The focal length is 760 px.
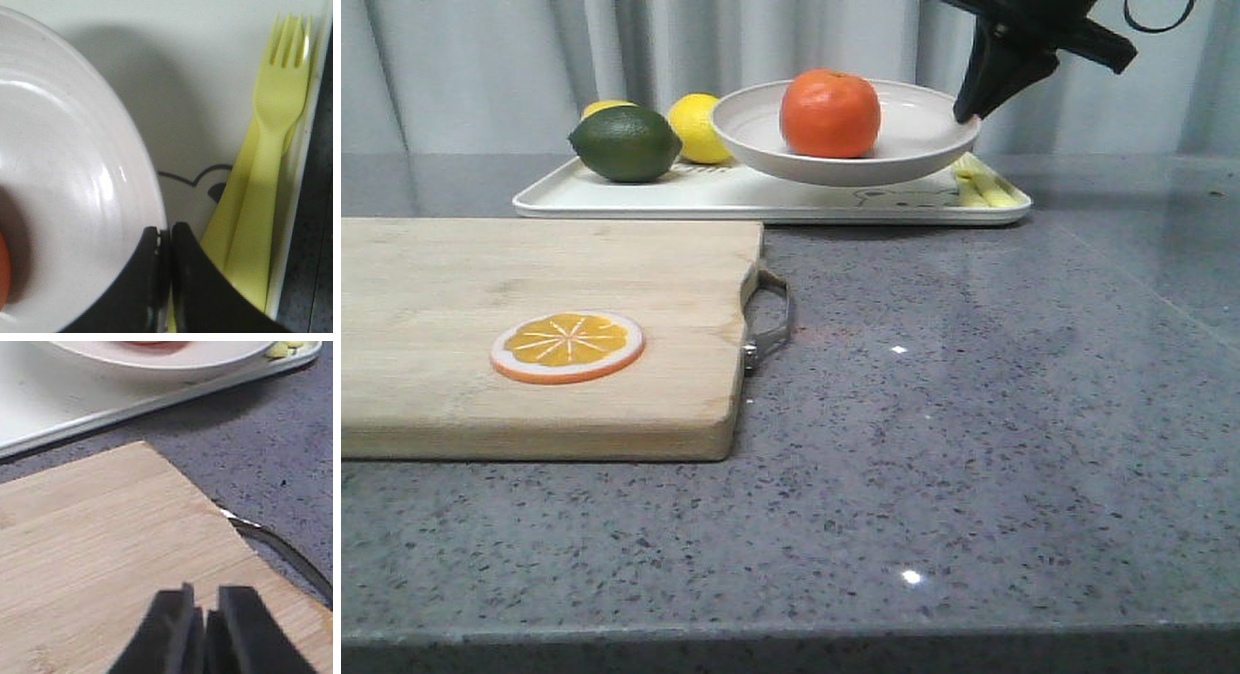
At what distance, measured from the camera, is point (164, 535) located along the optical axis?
376mm

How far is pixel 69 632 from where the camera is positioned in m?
0.329

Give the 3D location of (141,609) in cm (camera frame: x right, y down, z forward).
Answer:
(-1.1, 4.4, 33.9)

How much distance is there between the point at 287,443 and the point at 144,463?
0.101 m

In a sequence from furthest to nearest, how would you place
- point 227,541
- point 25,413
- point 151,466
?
1. point 25,413
2. point 151,466
3. point 227,541

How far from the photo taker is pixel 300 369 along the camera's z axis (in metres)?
0.549

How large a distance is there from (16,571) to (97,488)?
70mm

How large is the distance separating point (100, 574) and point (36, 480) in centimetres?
7.9

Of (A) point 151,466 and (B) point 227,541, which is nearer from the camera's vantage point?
(B) point 227,541

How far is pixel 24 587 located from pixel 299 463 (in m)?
0.187

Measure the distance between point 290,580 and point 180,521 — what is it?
2.41 inches

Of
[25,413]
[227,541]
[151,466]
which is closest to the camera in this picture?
[227,541]

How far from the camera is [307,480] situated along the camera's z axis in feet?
1.441

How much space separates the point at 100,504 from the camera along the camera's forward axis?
395 mm

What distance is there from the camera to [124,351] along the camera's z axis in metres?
0.494

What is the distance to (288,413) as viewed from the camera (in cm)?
49.8

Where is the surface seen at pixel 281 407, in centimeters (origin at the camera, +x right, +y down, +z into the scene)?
(7.7, -6.7, 50.5)

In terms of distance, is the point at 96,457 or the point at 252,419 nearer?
the point at 96,457

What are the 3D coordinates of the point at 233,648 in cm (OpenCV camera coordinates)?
(0.9, 1.9, 10.2)

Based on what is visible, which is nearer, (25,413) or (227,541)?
(227,541)

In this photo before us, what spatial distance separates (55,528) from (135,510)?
0.041 meters

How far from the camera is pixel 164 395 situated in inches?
19.14

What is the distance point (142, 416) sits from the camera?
490 millimetres
